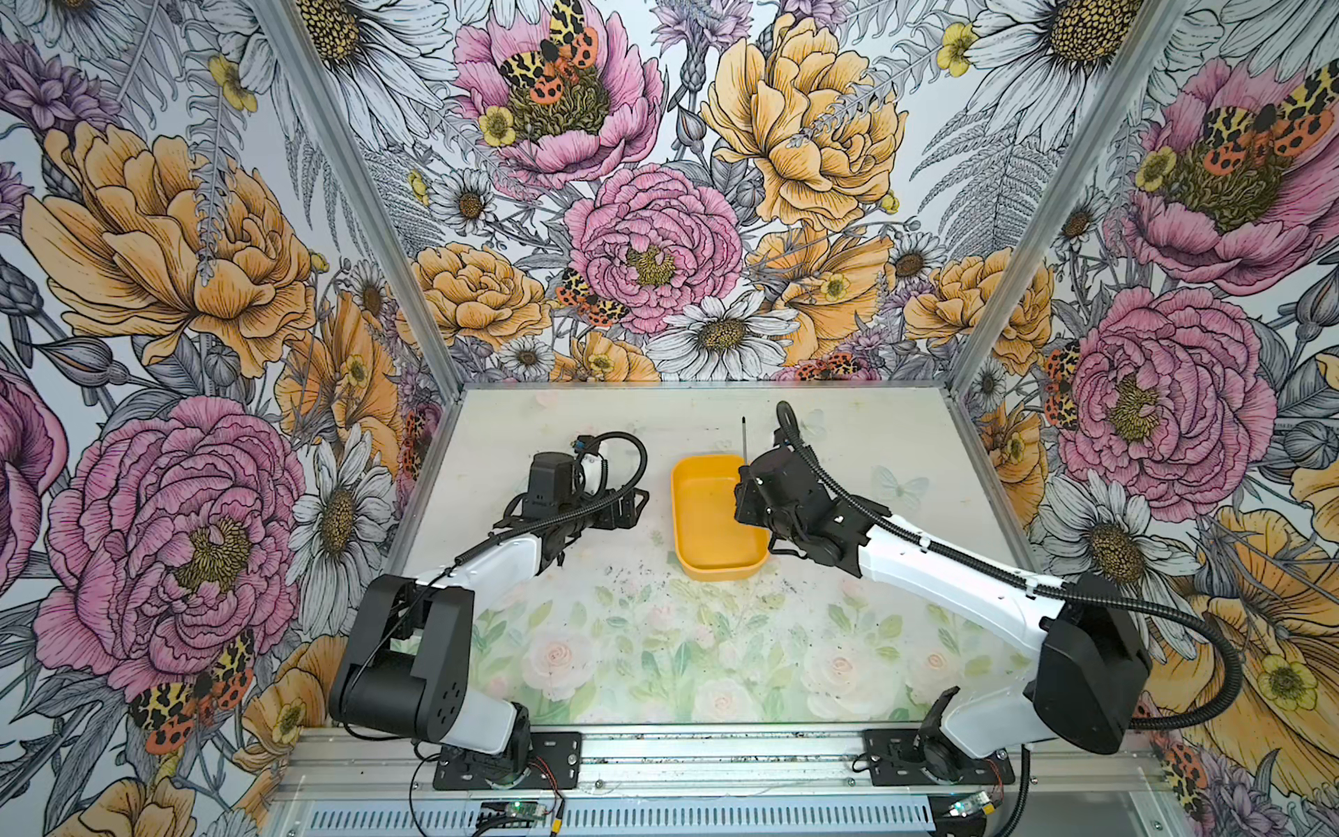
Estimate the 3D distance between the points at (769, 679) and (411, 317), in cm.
96.9
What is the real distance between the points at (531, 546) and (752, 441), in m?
0.613
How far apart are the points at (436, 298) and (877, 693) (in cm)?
109.2
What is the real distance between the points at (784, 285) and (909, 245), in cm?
24.3
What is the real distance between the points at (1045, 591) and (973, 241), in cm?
78.1
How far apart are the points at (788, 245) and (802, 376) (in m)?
0.356
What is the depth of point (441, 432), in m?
1.214
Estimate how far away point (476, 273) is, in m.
1.055
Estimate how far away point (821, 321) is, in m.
1.147
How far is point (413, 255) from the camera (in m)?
1.022
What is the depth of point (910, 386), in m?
1.255
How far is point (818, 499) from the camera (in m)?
0.636
